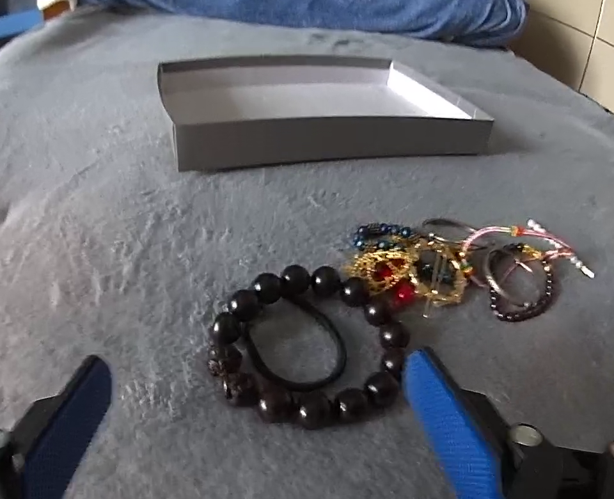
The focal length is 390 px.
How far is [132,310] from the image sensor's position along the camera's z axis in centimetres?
17.0

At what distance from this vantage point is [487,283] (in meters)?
0.21

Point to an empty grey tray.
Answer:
[325,135]

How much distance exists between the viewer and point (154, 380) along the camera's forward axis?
144mm

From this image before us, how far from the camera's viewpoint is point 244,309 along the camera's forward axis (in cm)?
16.7

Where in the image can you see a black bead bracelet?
(379, 336)

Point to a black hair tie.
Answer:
(299,349)

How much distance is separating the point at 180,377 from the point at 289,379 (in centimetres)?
4.5

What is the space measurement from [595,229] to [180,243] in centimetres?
34.3

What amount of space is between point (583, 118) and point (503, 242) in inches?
23.18

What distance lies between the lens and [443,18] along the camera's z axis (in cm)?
88.3

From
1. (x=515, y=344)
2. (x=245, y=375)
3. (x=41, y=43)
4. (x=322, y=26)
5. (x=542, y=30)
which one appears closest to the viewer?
(x=245, y=375)

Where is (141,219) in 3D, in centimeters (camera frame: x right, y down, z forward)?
(-9.8, -1.8, 22.1)

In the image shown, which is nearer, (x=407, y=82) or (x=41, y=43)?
(x=407, y=82)

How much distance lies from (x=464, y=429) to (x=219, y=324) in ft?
0.35

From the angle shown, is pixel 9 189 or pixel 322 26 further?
pixel 322 26

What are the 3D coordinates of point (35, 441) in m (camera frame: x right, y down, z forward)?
(-0.054, 0.040, 0.059)

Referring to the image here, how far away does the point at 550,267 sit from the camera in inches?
8.97

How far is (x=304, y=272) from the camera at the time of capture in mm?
187

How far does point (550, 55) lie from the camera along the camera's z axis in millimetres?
1372
